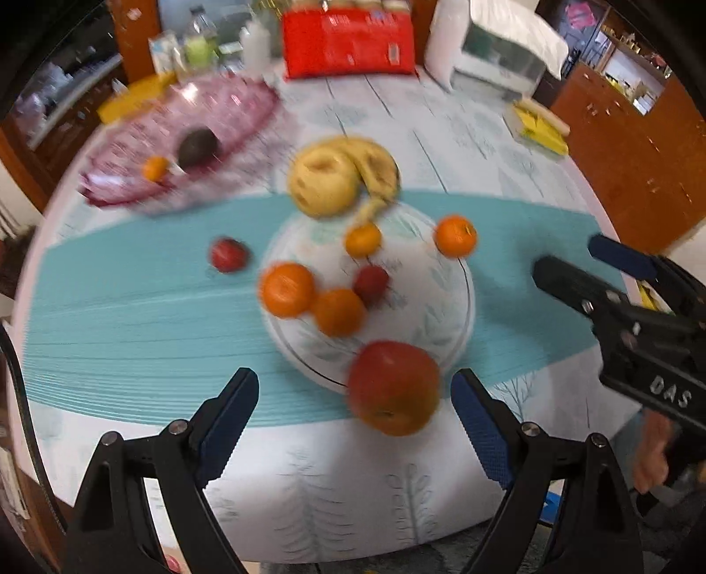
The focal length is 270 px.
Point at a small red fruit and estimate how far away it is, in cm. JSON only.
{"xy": [372, 282], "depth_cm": 21.4}
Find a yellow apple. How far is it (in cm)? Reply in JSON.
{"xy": [324, 181], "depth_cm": 21.7}
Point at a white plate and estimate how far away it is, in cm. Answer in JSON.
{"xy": [423, 309], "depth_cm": 24.1}
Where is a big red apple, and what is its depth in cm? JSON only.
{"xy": [392, 392], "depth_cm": 15.3}
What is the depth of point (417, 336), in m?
0.231
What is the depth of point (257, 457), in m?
0.177
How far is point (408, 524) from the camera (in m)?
0.165
